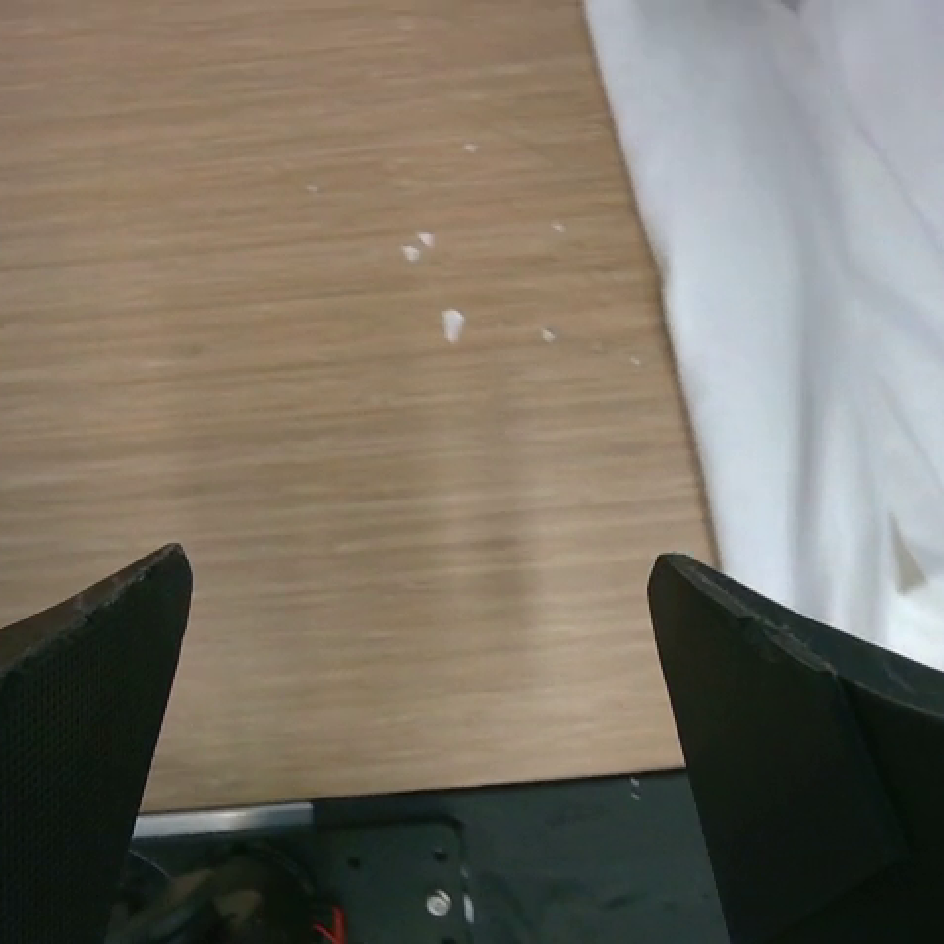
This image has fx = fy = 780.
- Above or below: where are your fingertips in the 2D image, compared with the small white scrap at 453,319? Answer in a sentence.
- In the 2D image, the fingertips are below the small white scrap at 453,319.
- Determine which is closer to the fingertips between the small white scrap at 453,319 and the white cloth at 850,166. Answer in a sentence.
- It would be the small white scrap.
